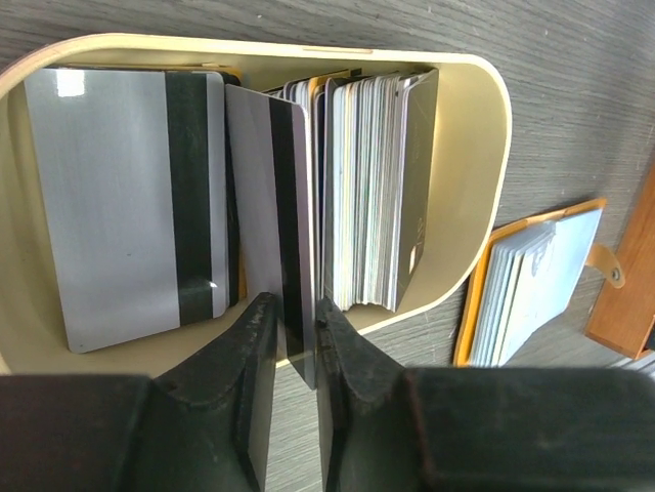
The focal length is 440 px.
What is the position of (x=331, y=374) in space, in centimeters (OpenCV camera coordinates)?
(0.1, 2.3, 7.8)

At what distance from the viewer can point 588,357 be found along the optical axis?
50.8cm

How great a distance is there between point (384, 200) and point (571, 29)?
19.3 cm

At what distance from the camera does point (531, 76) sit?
0.838ft

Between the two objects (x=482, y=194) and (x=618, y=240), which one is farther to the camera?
(x=618, y=240)

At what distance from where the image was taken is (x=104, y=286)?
5.27 inches

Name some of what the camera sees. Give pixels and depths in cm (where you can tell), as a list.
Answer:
- beige tray [480, 153]: 19.4 cm
- dark band [190, 195]
- credit cards [368, 185]: 15.6 cm

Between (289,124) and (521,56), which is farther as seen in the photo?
(521,56)

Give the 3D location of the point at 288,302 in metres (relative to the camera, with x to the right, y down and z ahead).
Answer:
(-0.012, 0.017, 0.132)

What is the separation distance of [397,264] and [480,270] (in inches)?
5.26

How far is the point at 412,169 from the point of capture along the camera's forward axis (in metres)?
0.167

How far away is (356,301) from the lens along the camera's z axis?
0.575 feet

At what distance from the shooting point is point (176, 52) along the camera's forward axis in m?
0.104

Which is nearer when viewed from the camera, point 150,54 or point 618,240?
point 150,54

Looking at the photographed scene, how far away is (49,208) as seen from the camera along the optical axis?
11.9cm

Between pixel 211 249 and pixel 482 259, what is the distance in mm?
187

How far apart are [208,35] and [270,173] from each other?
0.181 feet

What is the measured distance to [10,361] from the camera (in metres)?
0.101
